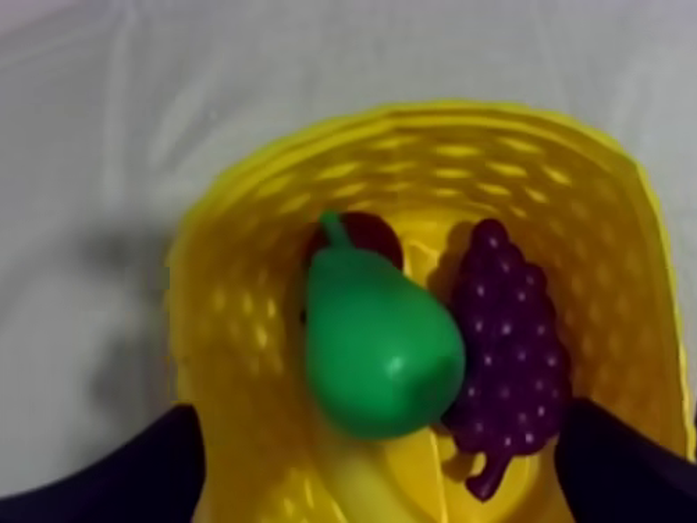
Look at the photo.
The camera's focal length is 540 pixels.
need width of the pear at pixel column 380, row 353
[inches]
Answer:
2.6
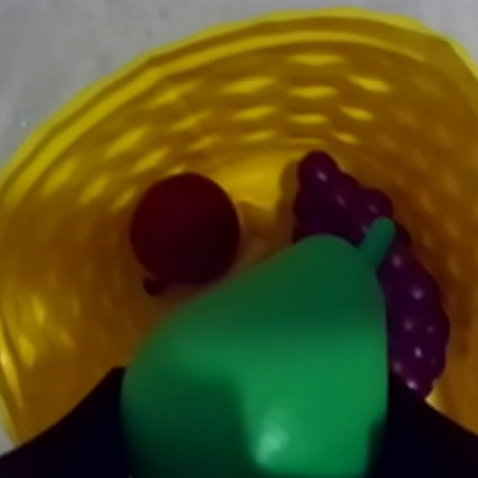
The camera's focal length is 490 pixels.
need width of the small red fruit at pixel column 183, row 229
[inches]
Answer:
1.9
